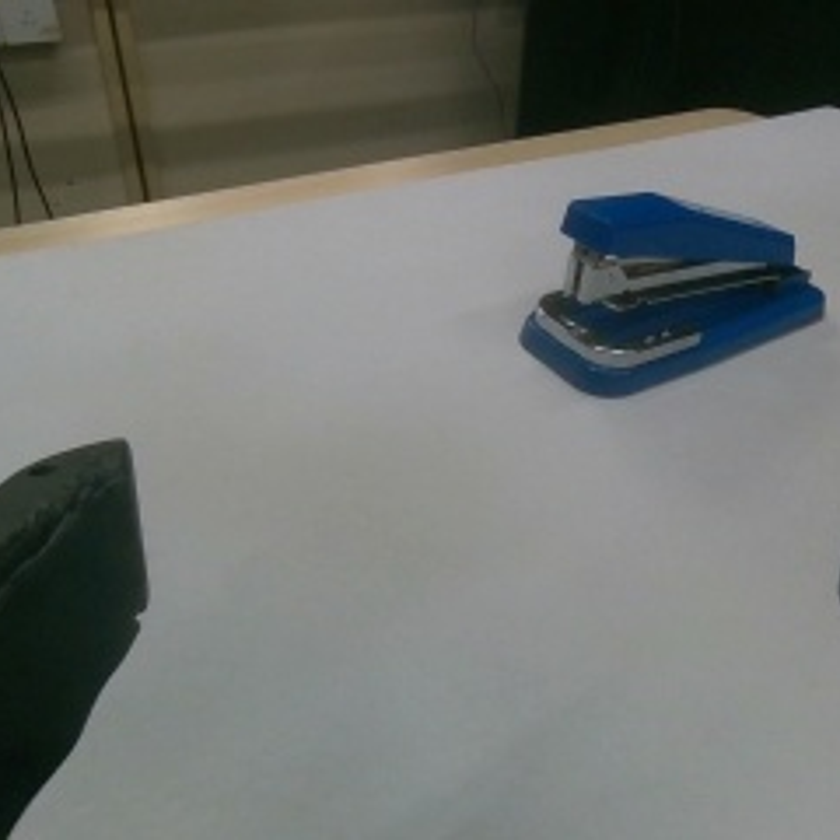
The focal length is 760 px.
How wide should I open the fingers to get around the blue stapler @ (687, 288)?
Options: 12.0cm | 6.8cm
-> 6.8cm
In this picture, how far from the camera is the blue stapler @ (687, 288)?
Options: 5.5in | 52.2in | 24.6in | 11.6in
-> 11.6in
